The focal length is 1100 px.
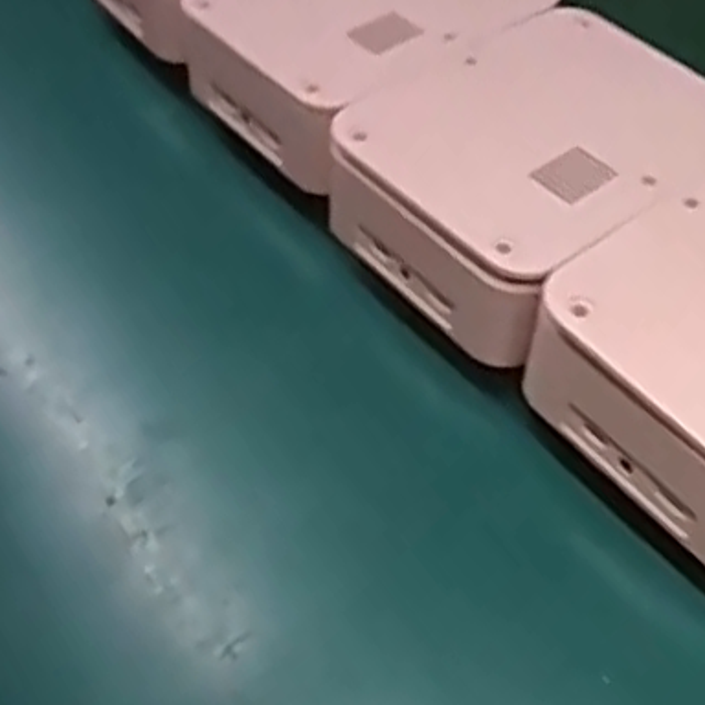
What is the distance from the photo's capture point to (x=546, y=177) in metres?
0.355

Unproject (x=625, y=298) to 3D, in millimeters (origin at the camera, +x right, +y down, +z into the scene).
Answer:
(78, -16, 317)

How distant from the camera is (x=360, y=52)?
396mm

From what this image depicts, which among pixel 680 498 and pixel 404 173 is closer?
pixel 680 498

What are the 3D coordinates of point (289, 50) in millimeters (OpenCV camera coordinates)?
(-23, -109, 393)

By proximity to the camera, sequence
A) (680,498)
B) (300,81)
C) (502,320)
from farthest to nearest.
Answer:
(300,81)
(502,320)
(680,498)

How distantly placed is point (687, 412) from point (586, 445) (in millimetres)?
43

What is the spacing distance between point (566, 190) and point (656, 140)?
41 mm

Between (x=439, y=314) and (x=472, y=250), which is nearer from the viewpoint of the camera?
(x=472, y=250)

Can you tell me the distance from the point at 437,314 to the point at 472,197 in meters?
0.045

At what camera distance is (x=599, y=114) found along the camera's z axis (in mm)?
374

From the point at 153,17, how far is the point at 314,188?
11.8 cm

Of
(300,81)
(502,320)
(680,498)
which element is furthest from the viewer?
(300,81)

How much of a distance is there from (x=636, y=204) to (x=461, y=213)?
5.7 cm

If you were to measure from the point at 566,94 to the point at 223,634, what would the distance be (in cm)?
21.4

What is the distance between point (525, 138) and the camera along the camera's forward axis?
1.198 ft

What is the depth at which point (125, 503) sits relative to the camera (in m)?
0.367

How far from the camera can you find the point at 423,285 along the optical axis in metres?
0.367

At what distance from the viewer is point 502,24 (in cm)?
40.5

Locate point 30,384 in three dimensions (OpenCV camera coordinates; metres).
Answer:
(-0.117, 0.012, 0.399)

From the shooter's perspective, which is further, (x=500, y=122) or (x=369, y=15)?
(x=369, y=15)

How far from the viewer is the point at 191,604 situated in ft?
1.125

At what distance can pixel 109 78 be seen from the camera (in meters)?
0.471
